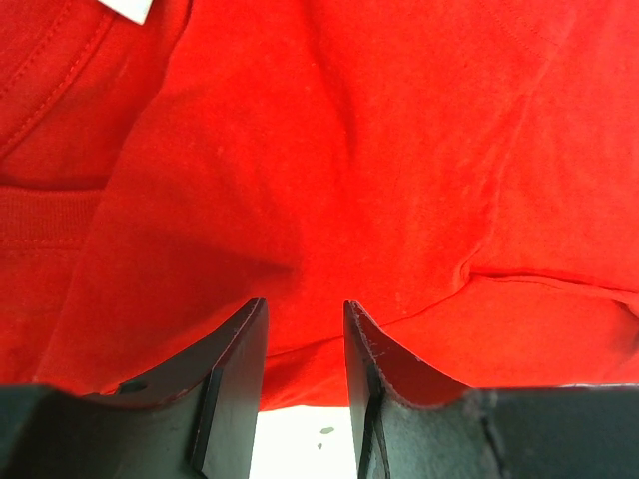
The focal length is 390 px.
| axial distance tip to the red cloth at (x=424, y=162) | 6.7 cm |
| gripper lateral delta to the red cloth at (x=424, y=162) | 5.4 cm right |
